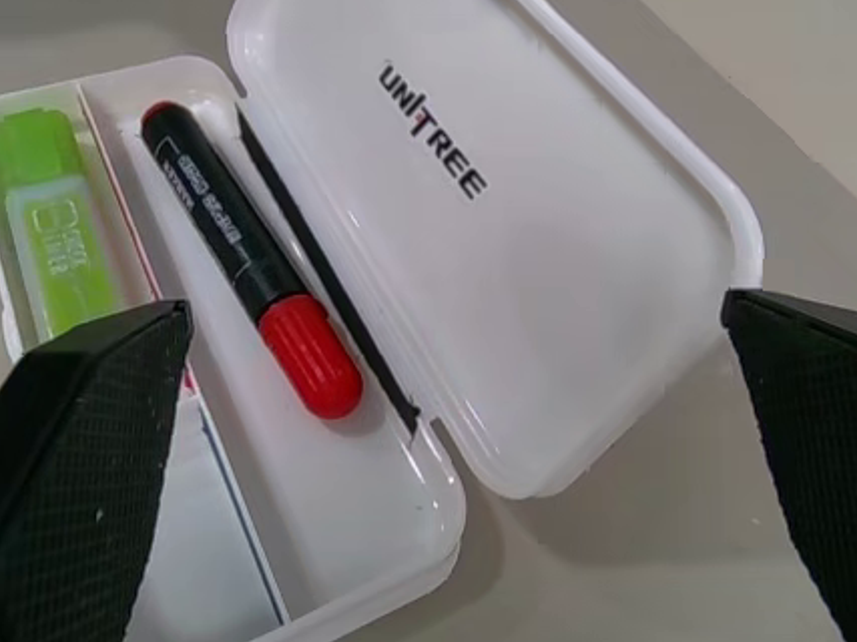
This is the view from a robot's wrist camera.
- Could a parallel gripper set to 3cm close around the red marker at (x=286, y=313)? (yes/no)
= Yes.
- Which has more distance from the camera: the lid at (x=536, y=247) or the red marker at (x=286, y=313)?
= red marker
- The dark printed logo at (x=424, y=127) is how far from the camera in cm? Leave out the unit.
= 20.8
